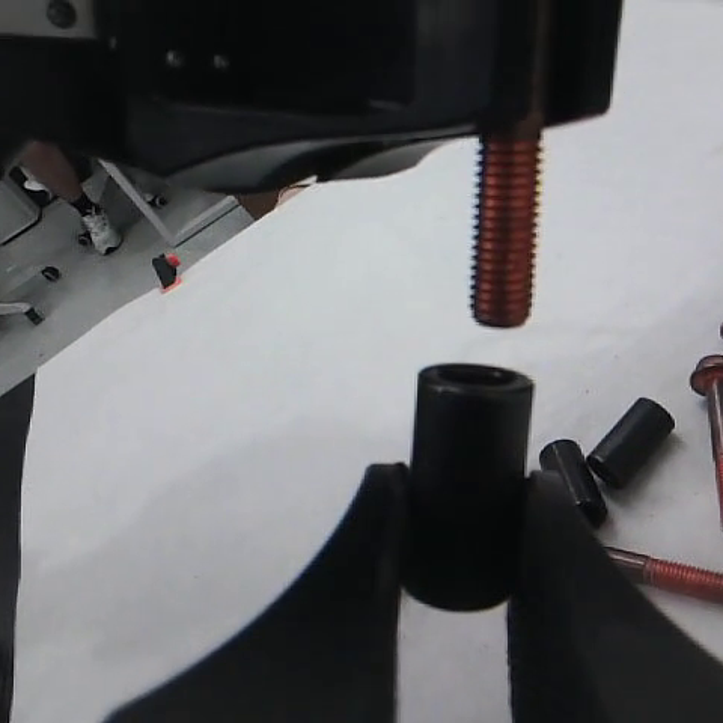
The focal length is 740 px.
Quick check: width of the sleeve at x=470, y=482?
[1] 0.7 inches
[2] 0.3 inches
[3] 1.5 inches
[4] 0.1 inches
1
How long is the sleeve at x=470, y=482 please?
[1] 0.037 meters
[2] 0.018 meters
1
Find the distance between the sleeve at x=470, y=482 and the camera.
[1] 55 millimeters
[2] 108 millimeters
2
